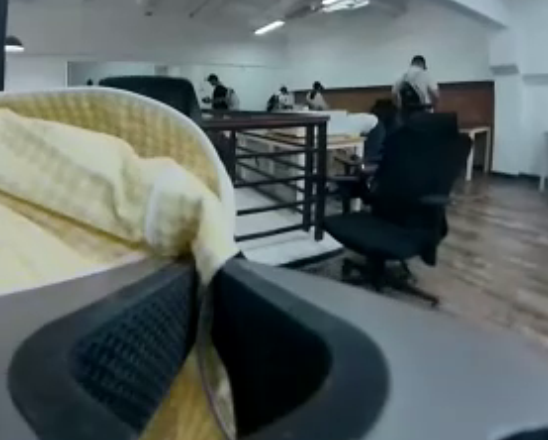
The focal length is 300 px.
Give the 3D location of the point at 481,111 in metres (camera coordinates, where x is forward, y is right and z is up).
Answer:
(4.101, 3.247, 1.387)

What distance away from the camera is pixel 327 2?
414.3 centimetres

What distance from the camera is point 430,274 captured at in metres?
2.03

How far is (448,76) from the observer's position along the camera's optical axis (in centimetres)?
428.0

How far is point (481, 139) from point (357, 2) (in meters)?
2.96

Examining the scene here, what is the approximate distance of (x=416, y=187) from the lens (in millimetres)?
1748

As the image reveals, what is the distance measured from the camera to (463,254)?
2.24 metres

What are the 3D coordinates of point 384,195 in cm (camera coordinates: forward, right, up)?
(193.7, 70.5, 13.3)

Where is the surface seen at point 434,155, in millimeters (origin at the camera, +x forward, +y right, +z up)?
(1690, 943, 321)

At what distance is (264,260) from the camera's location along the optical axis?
2029 mm

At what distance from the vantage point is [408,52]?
4615 millimetres

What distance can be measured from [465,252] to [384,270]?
0.99 metres

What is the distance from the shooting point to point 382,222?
5.634 ft

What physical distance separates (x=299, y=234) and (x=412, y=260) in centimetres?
83.1

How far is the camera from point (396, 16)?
14.681 ft
